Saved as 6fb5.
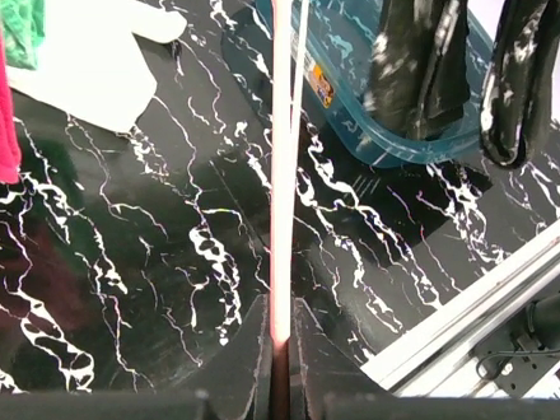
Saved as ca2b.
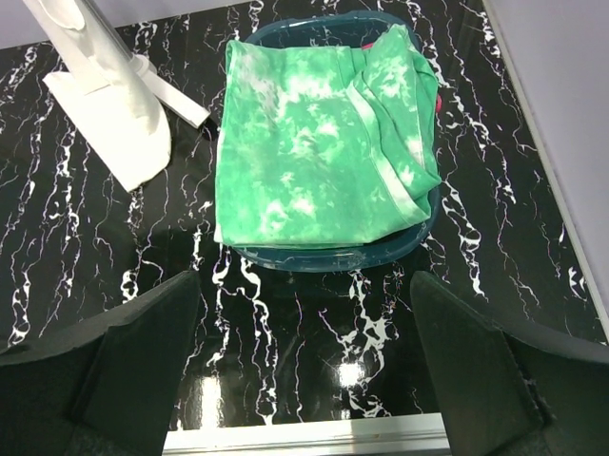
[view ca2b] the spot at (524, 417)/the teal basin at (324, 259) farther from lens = the teal basin at (324, 259)
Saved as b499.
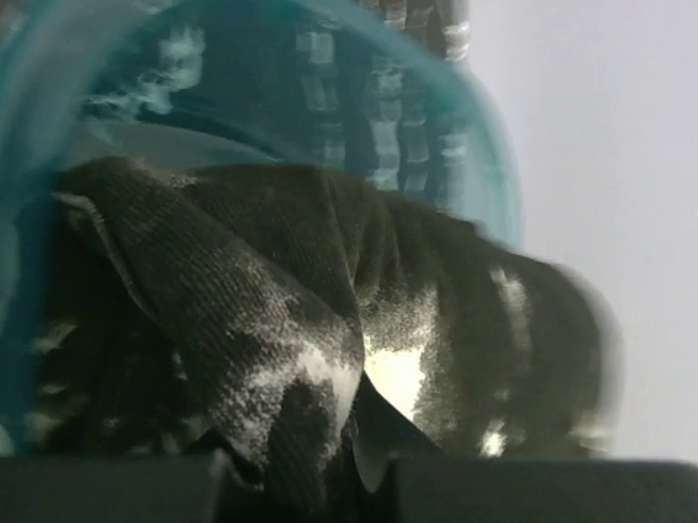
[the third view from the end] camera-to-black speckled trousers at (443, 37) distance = 472 mm
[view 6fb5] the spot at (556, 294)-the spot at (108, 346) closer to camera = the spot at (108, 346)
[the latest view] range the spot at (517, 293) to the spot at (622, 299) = 260 mm
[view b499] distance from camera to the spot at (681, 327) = 378 mm
